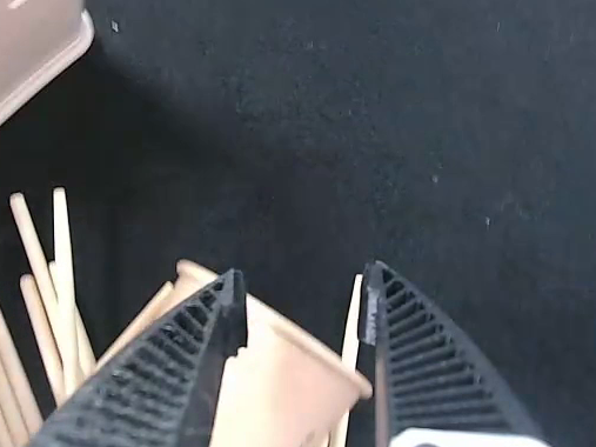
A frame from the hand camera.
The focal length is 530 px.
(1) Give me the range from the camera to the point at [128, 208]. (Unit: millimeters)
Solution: roughly 230 millimeters
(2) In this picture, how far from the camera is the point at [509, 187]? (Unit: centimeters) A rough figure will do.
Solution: roughly 23 centimeters
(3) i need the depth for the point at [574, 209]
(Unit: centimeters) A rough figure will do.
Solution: roughly 23 centimeters
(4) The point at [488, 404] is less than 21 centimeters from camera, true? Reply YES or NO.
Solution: YES
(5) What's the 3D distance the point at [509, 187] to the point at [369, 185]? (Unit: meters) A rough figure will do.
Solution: roughly 0.06 meters
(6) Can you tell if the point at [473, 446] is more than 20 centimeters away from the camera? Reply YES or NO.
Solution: NO
